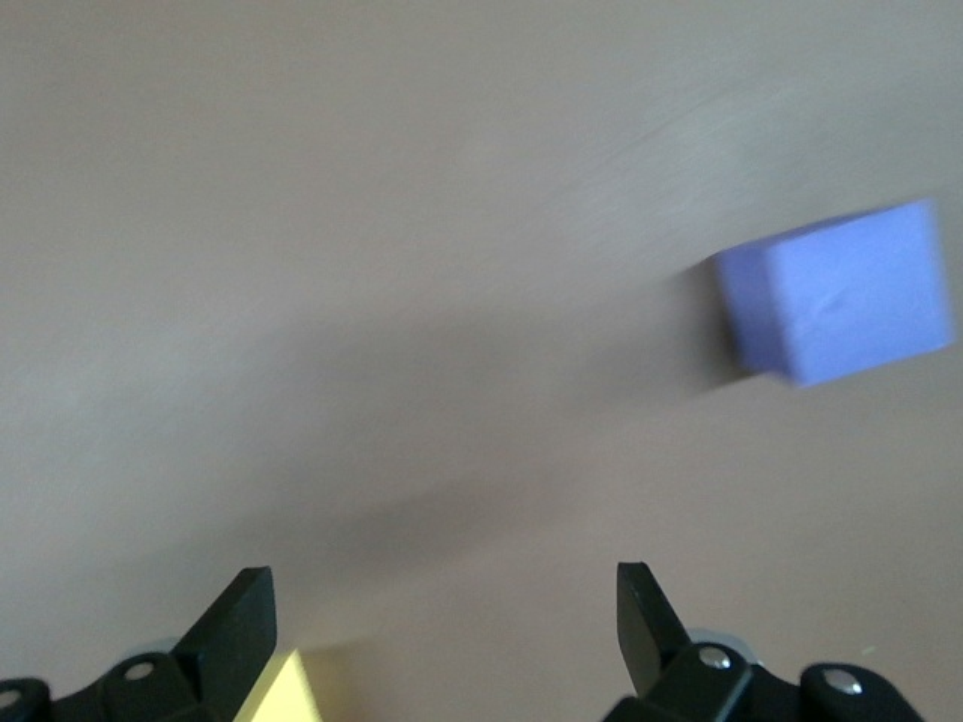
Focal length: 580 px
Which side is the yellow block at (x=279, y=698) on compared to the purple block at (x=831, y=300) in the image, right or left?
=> Left.
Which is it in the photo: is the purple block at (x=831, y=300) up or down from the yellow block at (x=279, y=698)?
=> Up.
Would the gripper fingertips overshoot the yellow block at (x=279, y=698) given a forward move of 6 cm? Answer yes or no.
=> No.
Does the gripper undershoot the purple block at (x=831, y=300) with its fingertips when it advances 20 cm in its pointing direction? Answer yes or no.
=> No.
